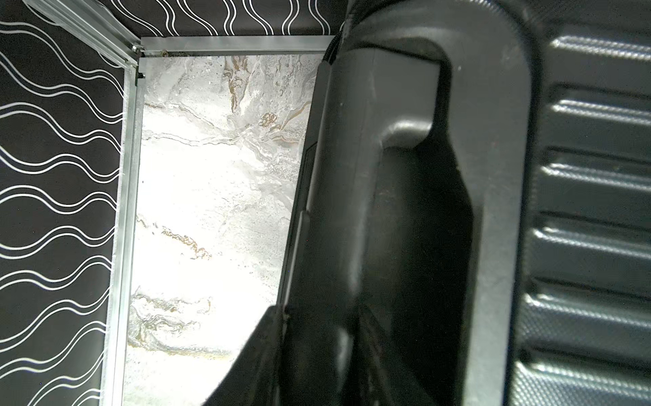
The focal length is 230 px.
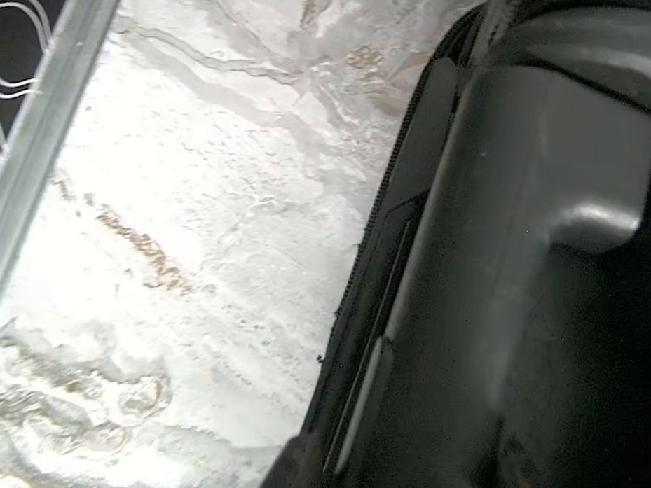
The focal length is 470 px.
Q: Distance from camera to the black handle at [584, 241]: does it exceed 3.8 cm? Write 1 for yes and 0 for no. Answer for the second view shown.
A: 1
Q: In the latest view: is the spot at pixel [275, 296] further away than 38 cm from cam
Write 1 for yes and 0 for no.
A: 0
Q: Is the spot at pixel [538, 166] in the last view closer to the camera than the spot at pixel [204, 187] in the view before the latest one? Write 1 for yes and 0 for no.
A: 1
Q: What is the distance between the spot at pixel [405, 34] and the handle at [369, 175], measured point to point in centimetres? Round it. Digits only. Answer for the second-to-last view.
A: 5
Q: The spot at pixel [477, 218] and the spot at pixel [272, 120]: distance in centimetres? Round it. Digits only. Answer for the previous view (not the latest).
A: 26
